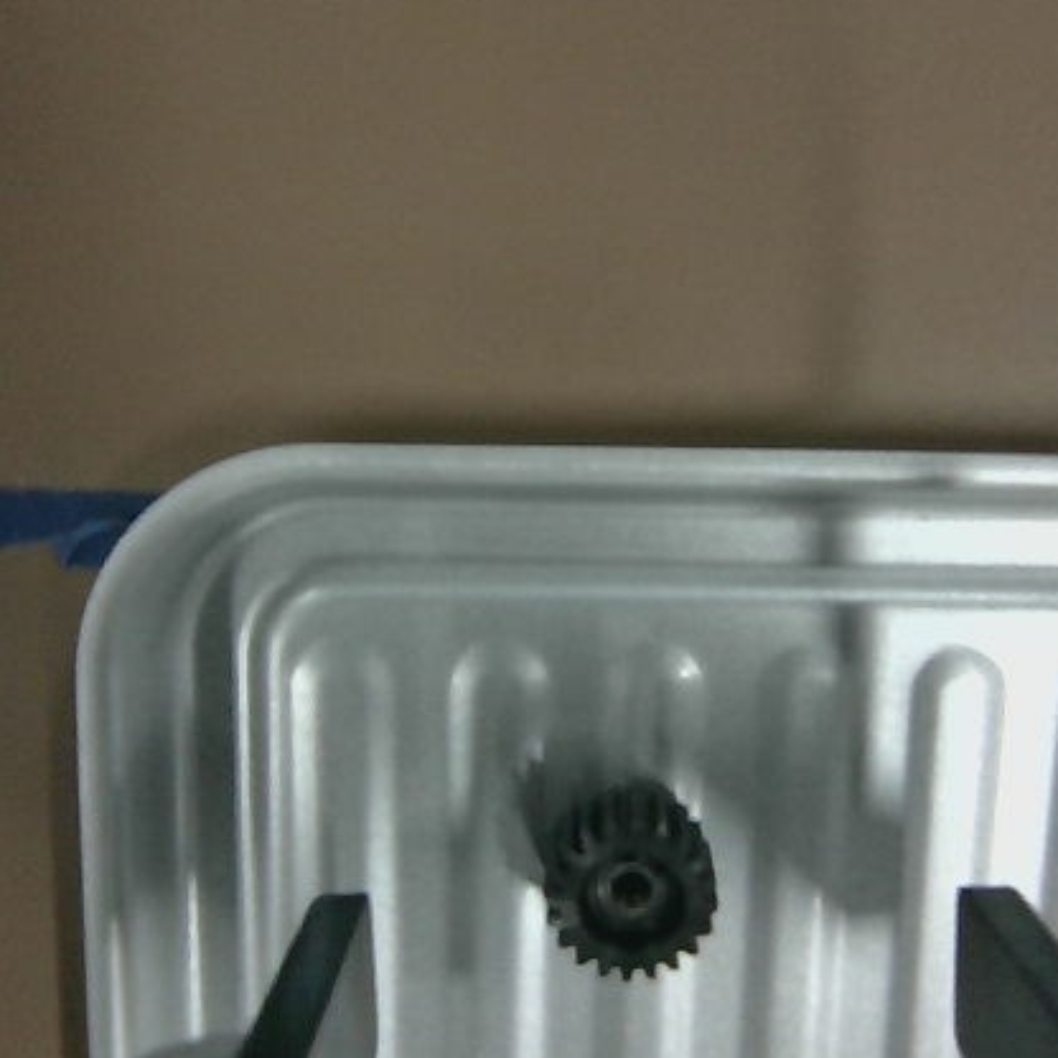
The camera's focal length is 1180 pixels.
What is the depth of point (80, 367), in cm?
14.5
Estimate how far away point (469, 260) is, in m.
0.145
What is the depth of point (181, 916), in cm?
15.1
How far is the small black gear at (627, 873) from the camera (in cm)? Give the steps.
Real span ≈ 2.3 cm
Edge pixels: (611, 788), (648, 975)
Span in pixels = √((648 − 611)² + (975 − 788)²) = 191 px
Distance = focal length × real span / span in pixels = 1180 × 2.3 / 191 = 14.2 cm
